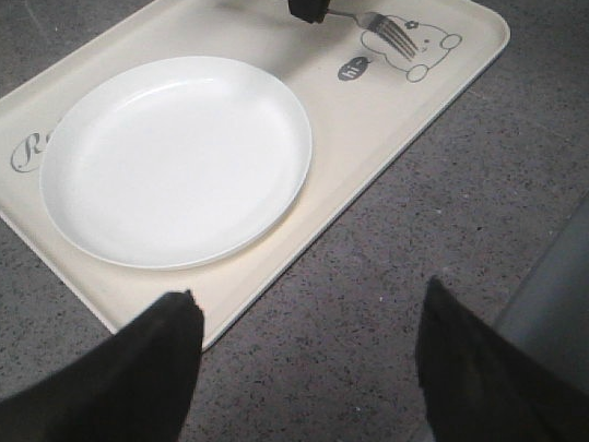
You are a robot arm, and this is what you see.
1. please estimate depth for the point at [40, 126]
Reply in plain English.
It's about 416 mm away.
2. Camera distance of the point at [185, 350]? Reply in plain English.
The depth is 109 mm.
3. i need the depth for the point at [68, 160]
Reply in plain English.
It's 383 mm away.
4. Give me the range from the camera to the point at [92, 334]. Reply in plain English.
It's roughly 323 mm from the lens.
